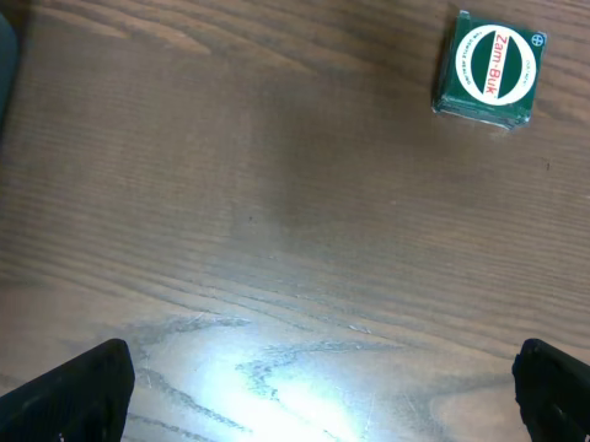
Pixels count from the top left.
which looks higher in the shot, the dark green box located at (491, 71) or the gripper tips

the dark green box located at (491, 71)

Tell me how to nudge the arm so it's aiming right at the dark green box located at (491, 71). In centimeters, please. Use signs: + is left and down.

-11, -5

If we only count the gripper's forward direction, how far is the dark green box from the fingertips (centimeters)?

21

